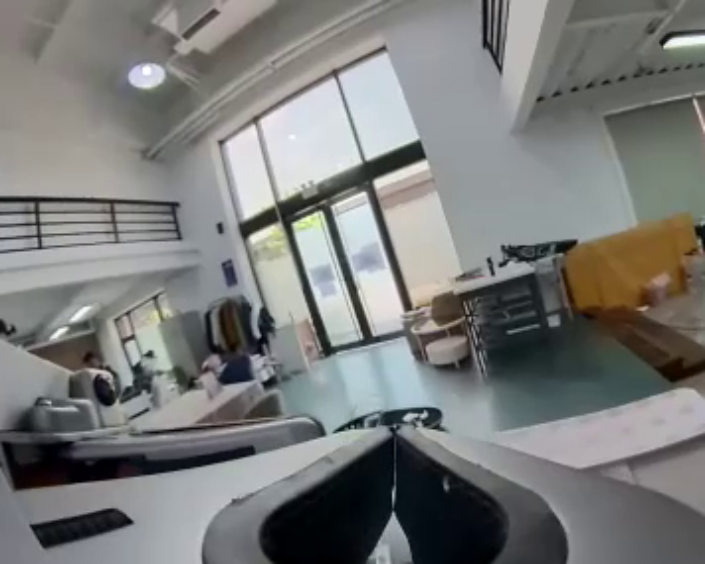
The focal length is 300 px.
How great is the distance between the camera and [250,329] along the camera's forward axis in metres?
4.42

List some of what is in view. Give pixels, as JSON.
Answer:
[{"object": "tray", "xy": [696, 471]}]

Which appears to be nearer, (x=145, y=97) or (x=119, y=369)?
(x=145, y=97)

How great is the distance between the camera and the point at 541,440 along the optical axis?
20.75 inches

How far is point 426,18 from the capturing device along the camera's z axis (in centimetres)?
332.7

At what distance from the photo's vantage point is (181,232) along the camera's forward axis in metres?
5.37

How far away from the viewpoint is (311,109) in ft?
14.54

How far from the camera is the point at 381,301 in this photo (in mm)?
4427

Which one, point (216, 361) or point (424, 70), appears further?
point (216, 361)

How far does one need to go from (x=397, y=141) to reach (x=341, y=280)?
2198 mm

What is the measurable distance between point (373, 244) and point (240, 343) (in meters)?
2.46

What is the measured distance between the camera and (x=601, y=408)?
1.24m

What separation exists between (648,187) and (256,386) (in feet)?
15.19

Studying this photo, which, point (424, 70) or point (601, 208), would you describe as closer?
point (601, 208)

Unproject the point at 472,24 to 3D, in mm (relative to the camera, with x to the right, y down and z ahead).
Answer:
(1499, -3494, 3093)

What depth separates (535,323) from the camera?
98.22 inches

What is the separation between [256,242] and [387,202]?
2357mm

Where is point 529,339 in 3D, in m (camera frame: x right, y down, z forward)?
(1.679, 0.554, 2.528)
